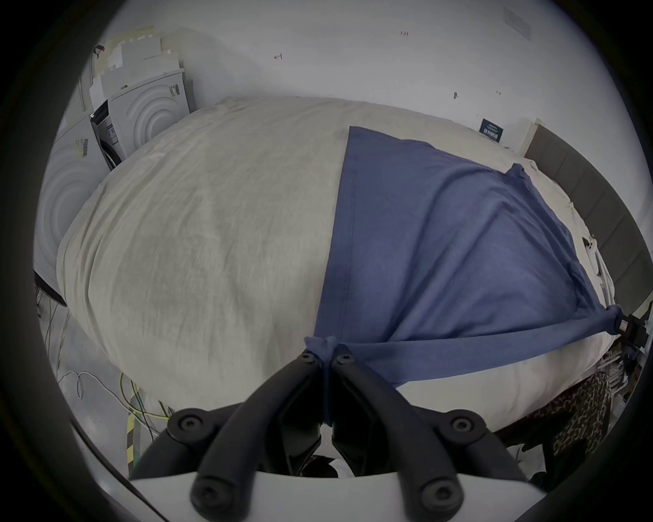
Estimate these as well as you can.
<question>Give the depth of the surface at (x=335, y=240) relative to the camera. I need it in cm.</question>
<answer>Close to 17.9 centimetres.</answer>
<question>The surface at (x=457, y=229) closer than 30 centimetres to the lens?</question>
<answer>yes</answer>
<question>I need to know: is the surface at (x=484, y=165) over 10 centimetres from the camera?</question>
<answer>yes</answer>
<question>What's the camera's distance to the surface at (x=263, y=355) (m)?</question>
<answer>Roughly 0.122 metres from the viewpoint.</answer>
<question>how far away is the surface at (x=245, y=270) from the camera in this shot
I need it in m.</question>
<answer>Estimated at 0.159 metres.</answer>
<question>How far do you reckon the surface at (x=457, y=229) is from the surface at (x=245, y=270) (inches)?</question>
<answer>My estimate is 9.2 inches.</answer>
